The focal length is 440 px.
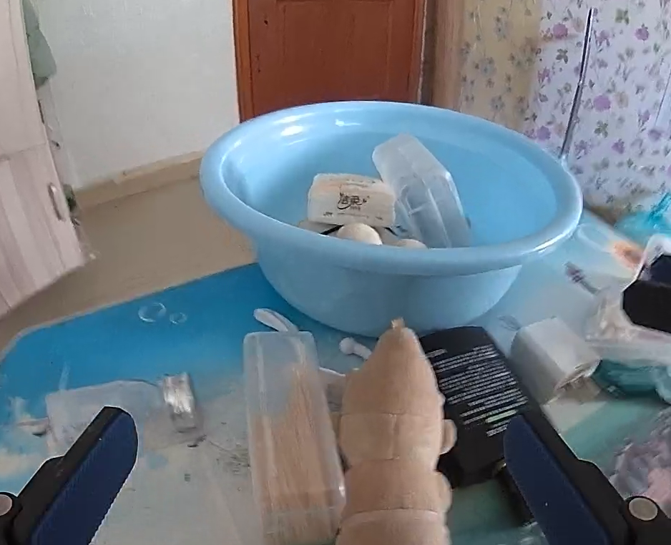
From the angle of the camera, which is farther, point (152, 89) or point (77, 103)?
point (152, 89)

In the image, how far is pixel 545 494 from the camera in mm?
80

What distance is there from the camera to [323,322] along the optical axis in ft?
0.887

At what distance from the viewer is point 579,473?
0.073 metres

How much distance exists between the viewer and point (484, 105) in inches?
68.57

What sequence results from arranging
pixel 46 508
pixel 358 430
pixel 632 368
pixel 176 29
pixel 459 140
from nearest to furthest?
1. pixel 46 508
2. pixel 358 430
3. pixel 632 368
4. pixel 459 140
5. pixel 176 29

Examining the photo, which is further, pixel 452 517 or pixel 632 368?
pixel 632 368

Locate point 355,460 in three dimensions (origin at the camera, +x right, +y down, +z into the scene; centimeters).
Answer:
(0.8, 7.6, 16.6)

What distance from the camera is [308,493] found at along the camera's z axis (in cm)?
13.5

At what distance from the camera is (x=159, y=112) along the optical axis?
4.714ft

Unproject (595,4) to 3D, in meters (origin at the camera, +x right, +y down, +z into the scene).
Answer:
(0.898, -0.920, 1.102)

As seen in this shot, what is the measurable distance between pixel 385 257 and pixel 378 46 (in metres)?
1.830

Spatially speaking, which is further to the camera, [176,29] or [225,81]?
[225,81]

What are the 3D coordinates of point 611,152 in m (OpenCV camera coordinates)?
(0.971, -0.425, 1.285)

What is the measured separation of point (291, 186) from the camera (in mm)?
350

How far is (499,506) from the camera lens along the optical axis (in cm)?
18.1

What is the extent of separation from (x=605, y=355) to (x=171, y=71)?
1.566m

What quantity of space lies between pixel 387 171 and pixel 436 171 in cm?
3.1

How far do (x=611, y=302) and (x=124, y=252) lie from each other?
4.294 ft

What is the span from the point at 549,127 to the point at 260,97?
1.132m

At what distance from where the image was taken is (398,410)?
16.8cm

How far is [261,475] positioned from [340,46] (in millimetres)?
1804

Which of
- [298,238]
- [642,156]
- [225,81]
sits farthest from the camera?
[225,81]
